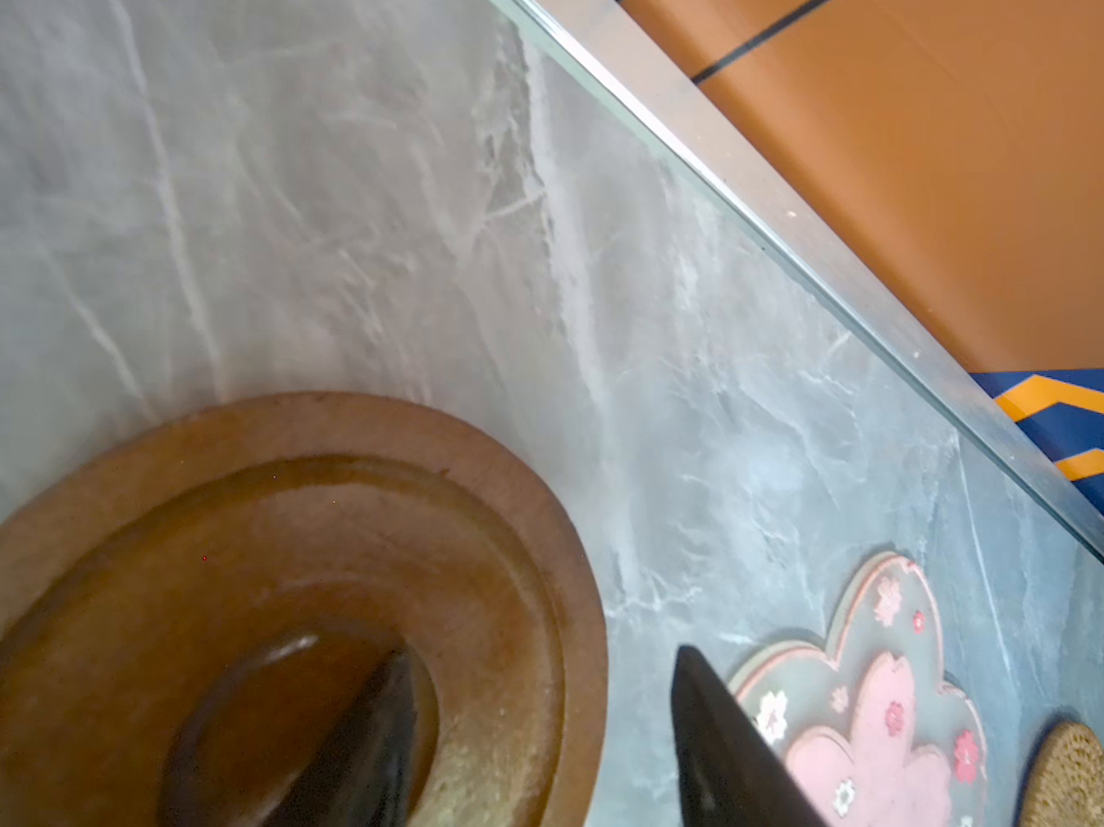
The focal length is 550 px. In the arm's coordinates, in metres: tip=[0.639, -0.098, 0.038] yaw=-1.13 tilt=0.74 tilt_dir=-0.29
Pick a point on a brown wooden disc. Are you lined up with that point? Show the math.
Brown wooden disc: at (297, 530)
Spot straight below the gripper: (506, 659)
Gap right in the image ≈ -0.037 m
Gap up in the image ≈ 0.026 m
Image right, in the arm's axes = (cos(yaw), sin(yaw)) = (cos(-1.13), sin(-1.13)) = (0.427, -0.904)
Image up, in the arm's axes = (-sin(yaw), cos(yaw)) = (0.904, 0.427)
Move = gap right × image right + gap up × image up = -0.037 × (0.427, -0.904) + 0.026 × (0.904, 0.427) = (0.008, 0.045) m
Goal = tip + move = (0.639, -0.098) + (0.008, 0.045) = (0.647, -0.053) m
Length of the move = √(0.008² + 0.045²) = 0.046 m
Lined up (within 0.02 m)? 0.046 ≥ 0.02, so no
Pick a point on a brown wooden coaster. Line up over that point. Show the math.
Brown wooden coaster: at (1068, 793)
Spot straight below the gripper: (506, 659)
Gap right in the image ≈ 0.280 m
Gap up in the image ≈ -0.117 m
Image right, in the arm's axes = (cos(yaw), sin(yaw)) = (cos(-1.13), sin(-1.13)) = (0.427, -0.904)
Image up, in the arm's axes = (-sin(yaw), cos(yaw)) = (0.904, 0.427)
Move = gap right × image right + gap up × image up = 0.280 × (0.427, -0.904) + (-0.117) × (0.904, 0.427) = (0.014, -0.303) m
Goal = tip + move = (0.639, -0.098) + (0.014, -0.303) = (0.653, -0.401) m
Length of the move = √(0.014² + (-0.303)²) = 0.303 m
Lined up before the move (within 0.02 m)? 0.303 ≥ 0.02, so no
